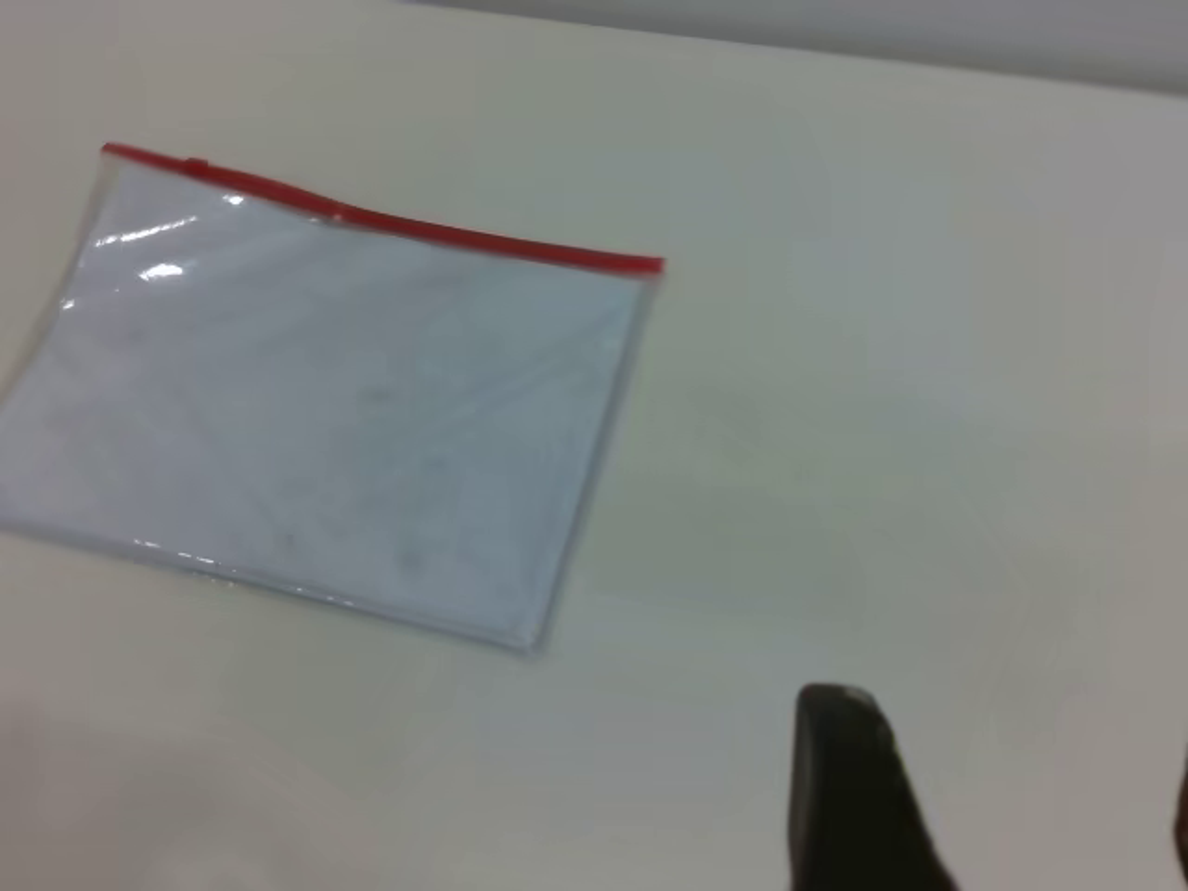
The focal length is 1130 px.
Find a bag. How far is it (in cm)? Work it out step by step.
Pixel: (336, 411)
Opposite edges: (41, 325), (601, 457)
Size in the image = sqrt((601 - 41)^2 + (457 - 325)^2) = 575 px
Real size: about 31.4 cm
Depth = focal length * real size / size in the image = 1130 * 31.4 / 575 = 61.7 cm
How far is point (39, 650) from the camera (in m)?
0.520
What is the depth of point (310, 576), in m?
0.532
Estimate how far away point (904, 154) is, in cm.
65.0
